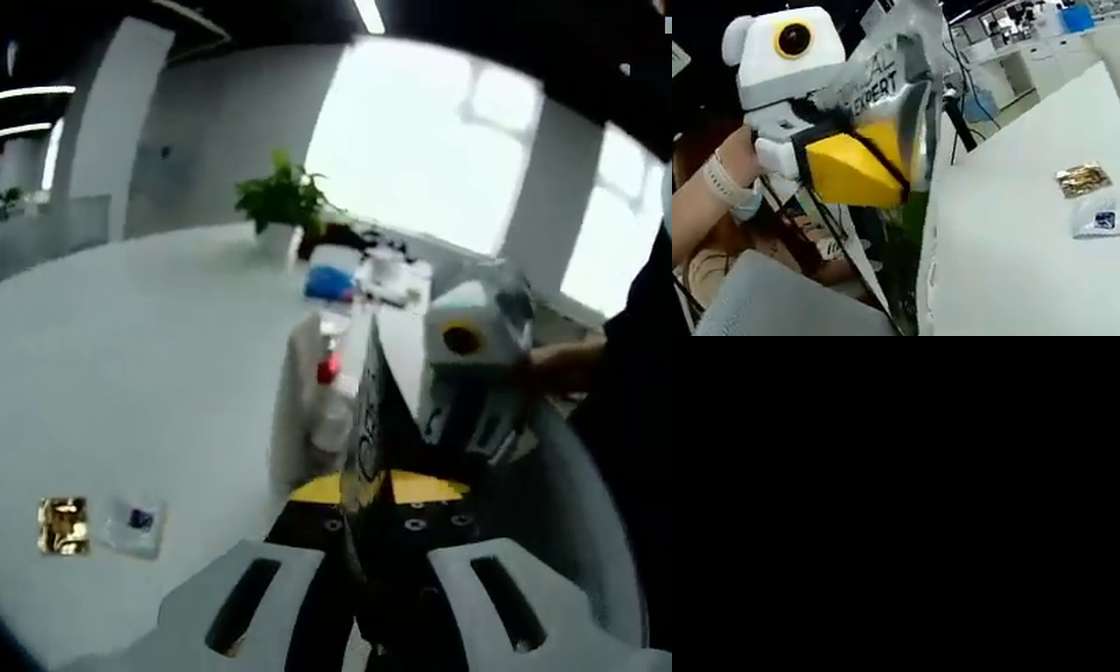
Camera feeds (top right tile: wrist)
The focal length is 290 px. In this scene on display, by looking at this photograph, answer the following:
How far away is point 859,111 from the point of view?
12.7cm

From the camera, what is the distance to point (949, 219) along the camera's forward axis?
0.41 m

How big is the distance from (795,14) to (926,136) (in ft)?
0.48

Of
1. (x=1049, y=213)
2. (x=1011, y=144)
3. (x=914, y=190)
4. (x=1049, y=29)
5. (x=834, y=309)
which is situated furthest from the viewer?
(x=1049, y=29)

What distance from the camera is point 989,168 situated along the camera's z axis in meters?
0.48

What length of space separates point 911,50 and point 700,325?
0.21 meters

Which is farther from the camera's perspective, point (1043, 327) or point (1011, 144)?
point (1011, 144)

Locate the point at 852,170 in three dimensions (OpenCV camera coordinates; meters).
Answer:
(-0.017, 0.001, 0.113)

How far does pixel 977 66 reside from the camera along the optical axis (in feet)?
11.60

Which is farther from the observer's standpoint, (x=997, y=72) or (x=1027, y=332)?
(x=997, y=72)

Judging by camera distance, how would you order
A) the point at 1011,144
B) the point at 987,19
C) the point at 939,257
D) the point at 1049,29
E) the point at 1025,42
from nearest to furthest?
1. the point at 939,257
2. the point at 1011,144
3. the point at 1049,29
4. the point at 1025,42
5. the point at 987,19

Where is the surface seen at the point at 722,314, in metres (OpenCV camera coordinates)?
(-0.135, 0.100, 0.167)

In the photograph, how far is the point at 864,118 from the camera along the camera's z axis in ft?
0.41

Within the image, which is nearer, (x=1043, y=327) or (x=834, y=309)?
(x=1043, y=327)

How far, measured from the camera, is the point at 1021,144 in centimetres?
50.8

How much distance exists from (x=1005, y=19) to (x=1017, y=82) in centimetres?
217.5

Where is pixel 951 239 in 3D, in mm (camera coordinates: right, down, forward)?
(71, 92, 357)

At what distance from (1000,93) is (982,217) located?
11.858 feet

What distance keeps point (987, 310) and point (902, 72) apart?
0.705ft

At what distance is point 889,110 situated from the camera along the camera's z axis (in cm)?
10.7

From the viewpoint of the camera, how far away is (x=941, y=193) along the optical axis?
0.51 m

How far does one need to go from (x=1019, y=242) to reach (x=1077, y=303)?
0.11 meters

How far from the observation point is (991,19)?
198.08 inches
